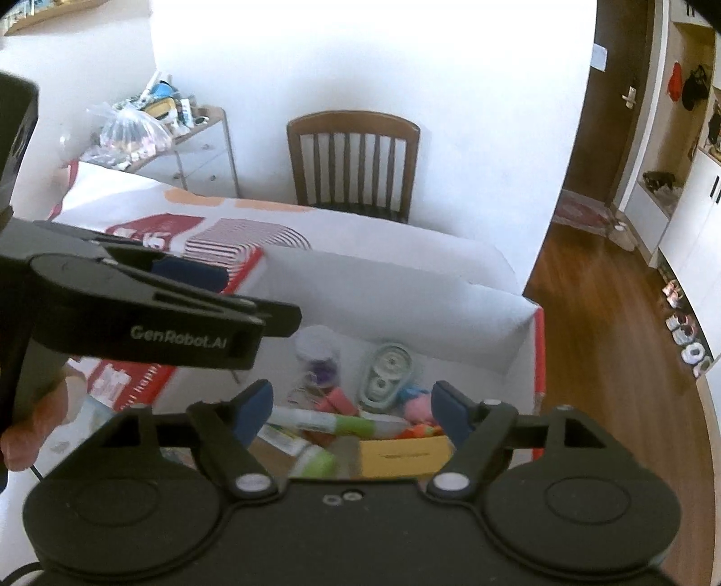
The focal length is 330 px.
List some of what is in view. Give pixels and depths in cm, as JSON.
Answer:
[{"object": "pink toy", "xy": [417, 404], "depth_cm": 29.2}, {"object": "yellow box", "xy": [406, 455], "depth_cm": 23.4}]

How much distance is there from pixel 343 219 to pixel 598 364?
54.14 inches

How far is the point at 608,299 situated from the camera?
4.942ft

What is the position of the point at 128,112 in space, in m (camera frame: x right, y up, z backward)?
(-0.699, 0.610, -0.737)

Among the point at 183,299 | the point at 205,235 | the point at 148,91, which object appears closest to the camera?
the point at 183,299

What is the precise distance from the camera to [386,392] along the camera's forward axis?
1.054 ft

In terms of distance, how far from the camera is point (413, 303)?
32.2 centimetres

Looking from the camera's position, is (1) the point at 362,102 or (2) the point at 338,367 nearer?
(2) the point at 338,367

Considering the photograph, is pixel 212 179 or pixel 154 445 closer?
pixel 154 445

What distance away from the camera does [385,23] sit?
2.501ft

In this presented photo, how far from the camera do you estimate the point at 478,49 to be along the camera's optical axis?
74.6cm

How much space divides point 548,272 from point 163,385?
1.913 metres

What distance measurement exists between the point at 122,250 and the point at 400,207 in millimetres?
1137

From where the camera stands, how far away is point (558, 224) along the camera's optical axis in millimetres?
2015

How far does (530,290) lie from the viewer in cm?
154.7

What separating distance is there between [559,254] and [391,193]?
4.184 feet

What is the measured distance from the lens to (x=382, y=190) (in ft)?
3.905

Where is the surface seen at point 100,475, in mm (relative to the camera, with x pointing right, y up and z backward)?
(-52, -34, -48)
